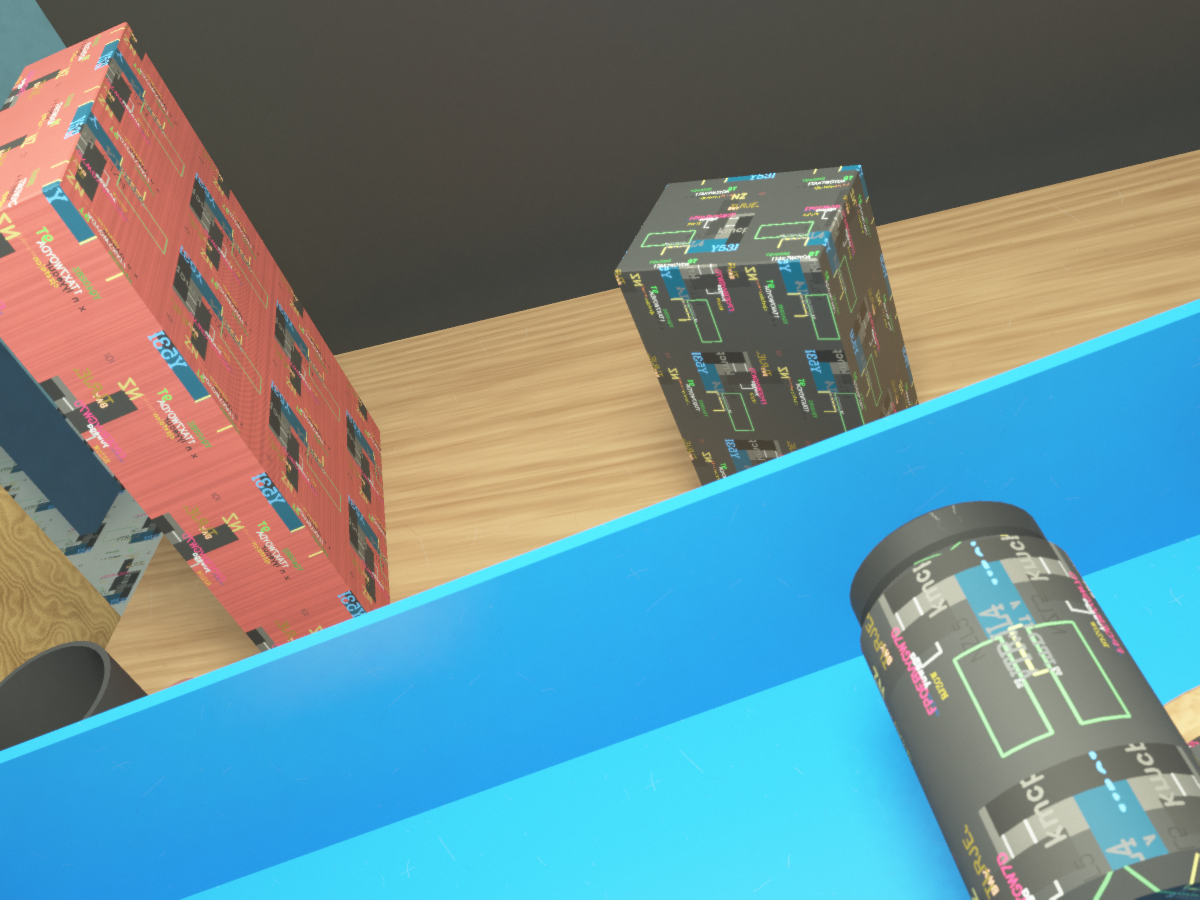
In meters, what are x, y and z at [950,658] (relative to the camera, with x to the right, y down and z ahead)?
(0.103, 0.061, 0.357)

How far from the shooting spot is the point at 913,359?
26.03 inches

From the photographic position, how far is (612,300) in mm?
811

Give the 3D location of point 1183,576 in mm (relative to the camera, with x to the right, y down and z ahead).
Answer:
(239, 52, 499)

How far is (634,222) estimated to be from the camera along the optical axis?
85.2 cm

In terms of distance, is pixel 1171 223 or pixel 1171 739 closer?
pixel 1171 739

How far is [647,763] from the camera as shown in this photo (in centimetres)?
52.3

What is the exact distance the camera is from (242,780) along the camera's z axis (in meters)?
0.515

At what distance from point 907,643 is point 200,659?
45.2 centimetres

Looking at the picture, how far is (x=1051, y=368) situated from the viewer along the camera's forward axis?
44.5cm

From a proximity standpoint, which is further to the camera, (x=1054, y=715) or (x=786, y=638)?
(x=786, y=638)

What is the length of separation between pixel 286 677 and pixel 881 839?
239 mm

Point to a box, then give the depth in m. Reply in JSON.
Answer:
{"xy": [766, 314], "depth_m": 0.506}

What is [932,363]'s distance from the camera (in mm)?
653

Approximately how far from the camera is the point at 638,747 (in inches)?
20.92

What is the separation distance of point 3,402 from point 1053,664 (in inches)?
84.08

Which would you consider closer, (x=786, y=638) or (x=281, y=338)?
(x=786, y=638)

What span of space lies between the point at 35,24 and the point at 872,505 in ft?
7.735
